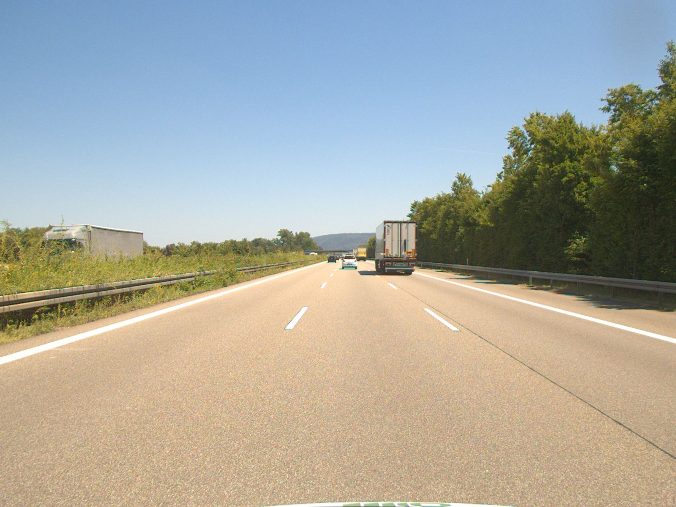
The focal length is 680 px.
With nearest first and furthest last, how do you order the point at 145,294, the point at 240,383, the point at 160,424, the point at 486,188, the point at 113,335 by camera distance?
the point at 160,424
the point at 240,383
the point at 113,335
the point at 145,294
the point at 486,188

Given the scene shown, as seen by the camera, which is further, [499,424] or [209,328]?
[209,328]

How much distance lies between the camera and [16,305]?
1319 centimetres

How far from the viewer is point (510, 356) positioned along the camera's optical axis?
33.7 ft

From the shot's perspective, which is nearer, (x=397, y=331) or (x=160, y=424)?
(x=160, y=424)

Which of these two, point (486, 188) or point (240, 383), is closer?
point (240, 383)

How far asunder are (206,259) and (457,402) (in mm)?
26683

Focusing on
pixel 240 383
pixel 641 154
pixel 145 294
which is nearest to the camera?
pixel 240 383

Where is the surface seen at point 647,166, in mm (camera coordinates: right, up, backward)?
(12582, 3367, -27326)

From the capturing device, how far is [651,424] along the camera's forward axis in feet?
20.1

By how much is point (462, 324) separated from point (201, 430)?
994cm

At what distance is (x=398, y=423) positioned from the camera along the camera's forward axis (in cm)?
620

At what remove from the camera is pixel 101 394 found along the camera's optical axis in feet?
24.8

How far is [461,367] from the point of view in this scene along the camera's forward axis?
9.47 meters

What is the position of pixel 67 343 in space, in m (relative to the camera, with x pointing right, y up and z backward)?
(-4.68, -1.48, -12.01)

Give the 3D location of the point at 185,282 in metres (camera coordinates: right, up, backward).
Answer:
(-5.66, -1.02, -25.50)

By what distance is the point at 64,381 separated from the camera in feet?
27.2

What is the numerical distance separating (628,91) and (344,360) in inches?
1035

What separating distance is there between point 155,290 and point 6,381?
1393 cm

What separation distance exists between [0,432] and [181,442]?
162 cm

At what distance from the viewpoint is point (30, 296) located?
13789mm

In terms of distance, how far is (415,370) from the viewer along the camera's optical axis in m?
9.09

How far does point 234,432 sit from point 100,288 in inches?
501
